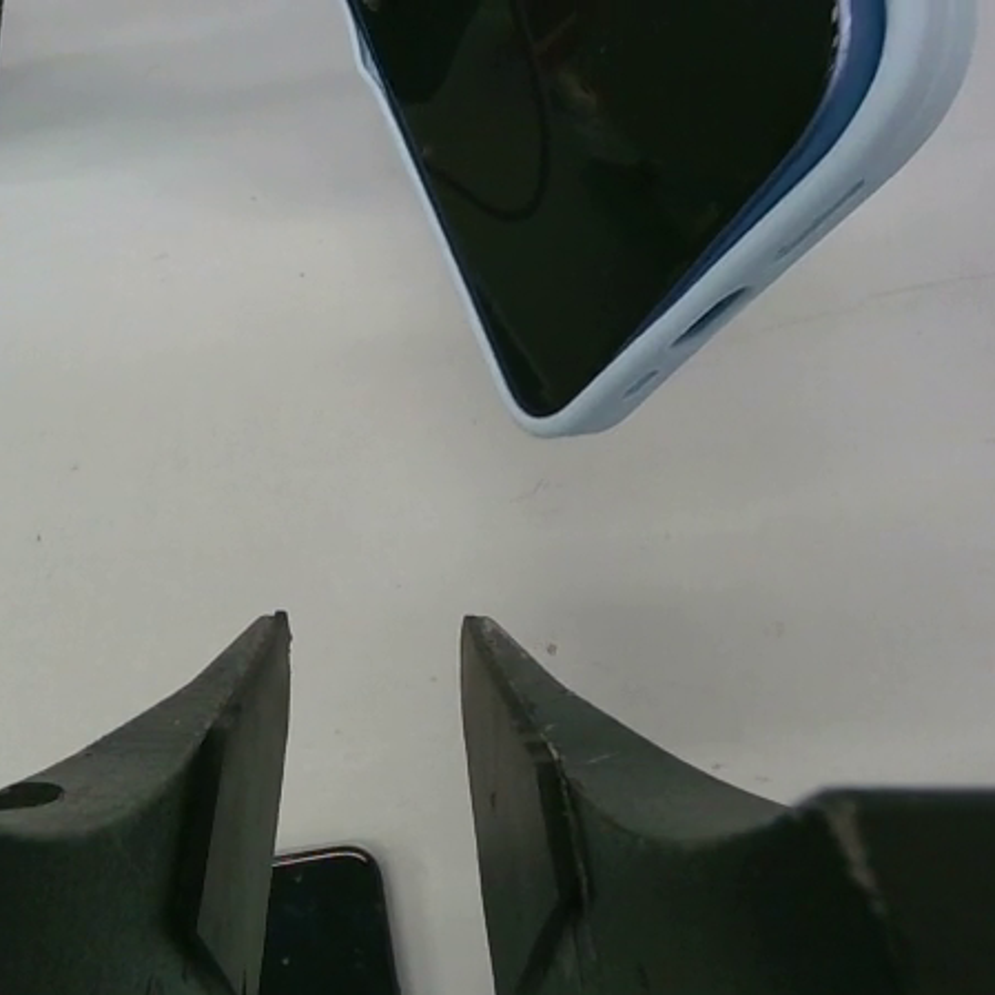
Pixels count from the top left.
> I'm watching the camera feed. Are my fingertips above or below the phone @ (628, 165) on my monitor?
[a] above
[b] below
b
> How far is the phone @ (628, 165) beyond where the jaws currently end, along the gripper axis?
2.3 cm.
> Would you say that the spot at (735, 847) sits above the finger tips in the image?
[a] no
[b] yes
a
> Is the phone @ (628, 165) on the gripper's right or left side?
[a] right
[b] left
a
